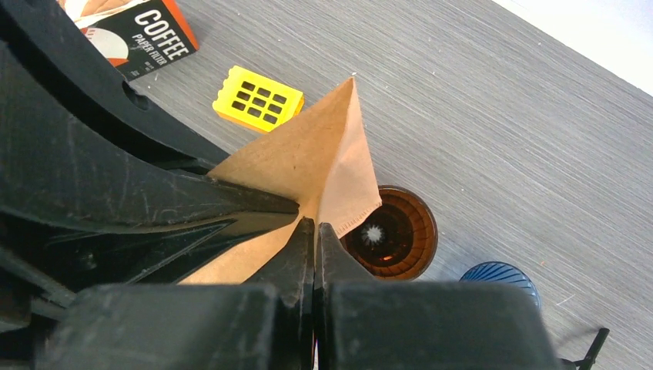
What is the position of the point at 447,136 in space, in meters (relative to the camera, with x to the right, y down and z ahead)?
(0.171, -0.071, 0.454)

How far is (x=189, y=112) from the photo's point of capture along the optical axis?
450 mm

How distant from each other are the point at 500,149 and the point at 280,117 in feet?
0.986

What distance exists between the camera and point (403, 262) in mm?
376

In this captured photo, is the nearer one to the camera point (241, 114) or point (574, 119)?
point (241, 114)

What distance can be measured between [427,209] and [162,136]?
0.309m

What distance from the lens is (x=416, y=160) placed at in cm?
44.8

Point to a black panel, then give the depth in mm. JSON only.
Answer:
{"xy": [142, 35], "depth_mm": 380}

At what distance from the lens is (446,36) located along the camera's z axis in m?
0.474

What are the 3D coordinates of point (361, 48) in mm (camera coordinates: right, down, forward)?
(55, -198, 468)

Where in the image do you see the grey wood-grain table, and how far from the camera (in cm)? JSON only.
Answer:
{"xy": [501, 100], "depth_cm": 46.2}

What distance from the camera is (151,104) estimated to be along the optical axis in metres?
0.095

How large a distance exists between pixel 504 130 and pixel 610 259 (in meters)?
0.218

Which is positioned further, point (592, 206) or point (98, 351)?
point (592, 206)

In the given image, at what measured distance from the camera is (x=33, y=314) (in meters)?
0.094

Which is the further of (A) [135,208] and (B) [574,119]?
(B) [574,119]

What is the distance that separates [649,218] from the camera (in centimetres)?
44.5

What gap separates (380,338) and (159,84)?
507 mm

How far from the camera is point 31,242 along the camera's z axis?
0.064 meters
